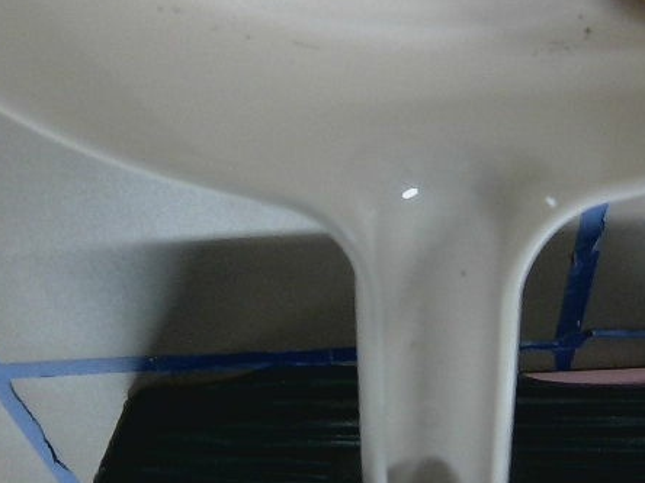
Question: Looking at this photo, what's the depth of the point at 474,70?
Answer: roughly 169 mm

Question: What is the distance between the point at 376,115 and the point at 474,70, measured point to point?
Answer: roughly 30 mm

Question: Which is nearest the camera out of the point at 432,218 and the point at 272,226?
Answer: the point at 432,218

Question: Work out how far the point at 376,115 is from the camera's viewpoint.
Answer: roughly 161 mm

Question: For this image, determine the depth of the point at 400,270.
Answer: roughly 151 mm

